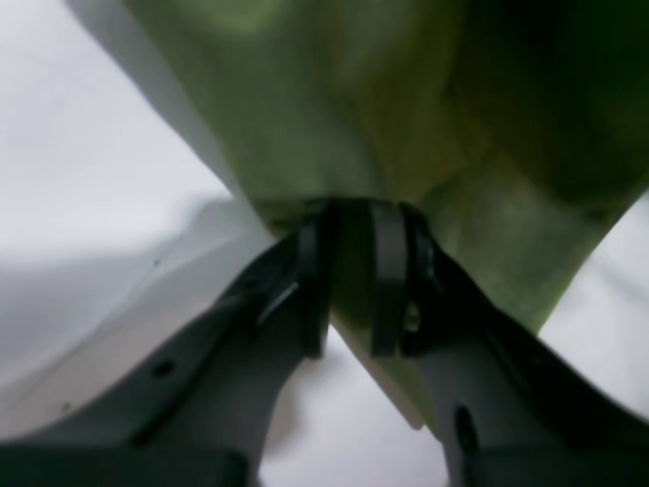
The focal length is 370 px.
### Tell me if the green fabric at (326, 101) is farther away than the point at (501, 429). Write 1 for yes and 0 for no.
1

